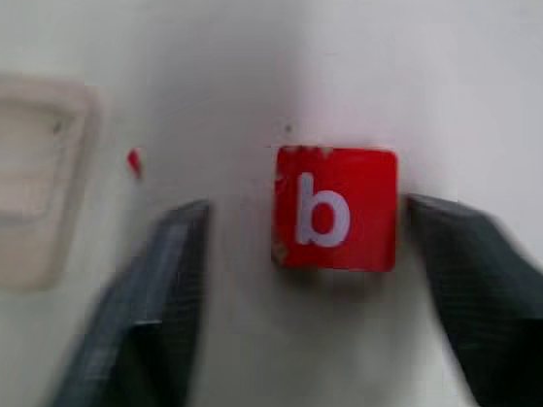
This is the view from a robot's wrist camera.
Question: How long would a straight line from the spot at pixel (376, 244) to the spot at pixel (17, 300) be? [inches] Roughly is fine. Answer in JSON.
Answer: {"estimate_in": 4}

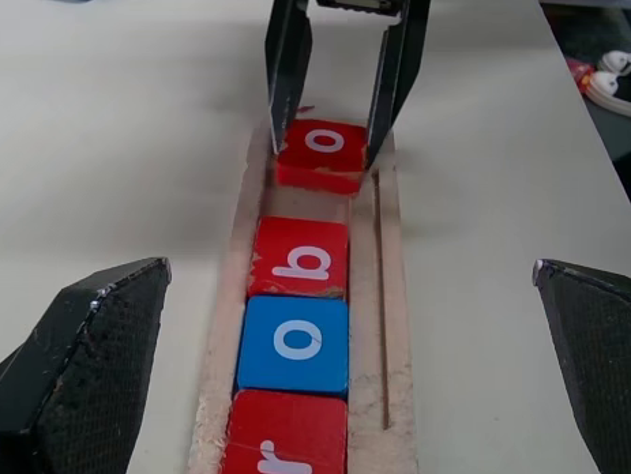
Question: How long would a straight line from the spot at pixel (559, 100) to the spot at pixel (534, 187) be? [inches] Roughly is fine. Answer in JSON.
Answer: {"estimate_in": 3}

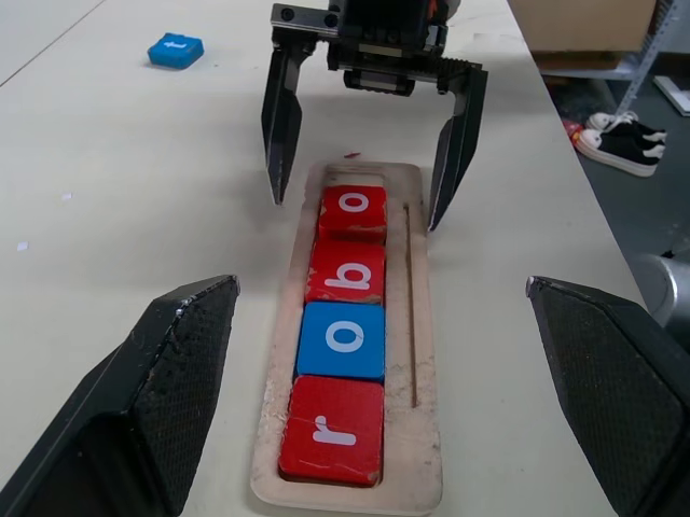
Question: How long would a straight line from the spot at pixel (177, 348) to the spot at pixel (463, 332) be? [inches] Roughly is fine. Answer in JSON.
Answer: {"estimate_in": 5}

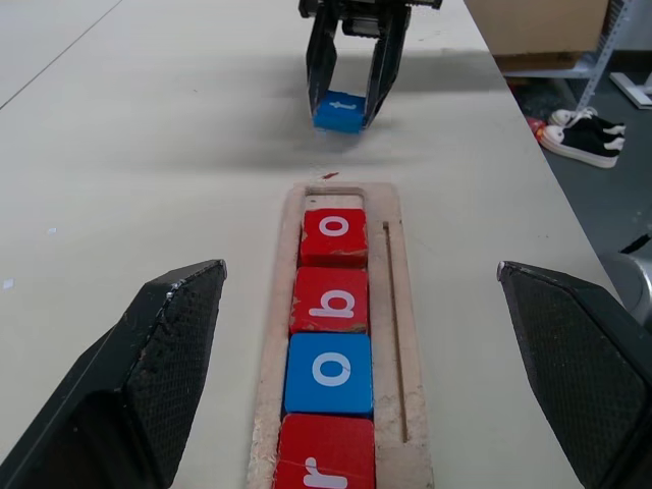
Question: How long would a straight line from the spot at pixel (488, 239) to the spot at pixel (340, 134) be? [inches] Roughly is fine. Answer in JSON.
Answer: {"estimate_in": 5}

